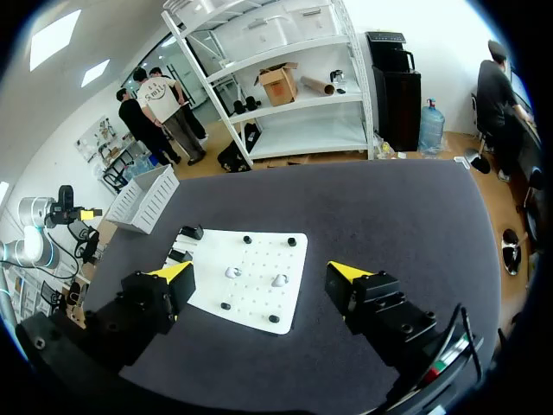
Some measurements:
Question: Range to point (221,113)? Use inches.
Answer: 54.3 inches

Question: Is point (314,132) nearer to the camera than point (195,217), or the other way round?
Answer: point (195,217)

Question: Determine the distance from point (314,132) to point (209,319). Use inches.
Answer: 65.3 inches

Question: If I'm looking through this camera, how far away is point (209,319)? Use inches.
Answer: 9.7 inches

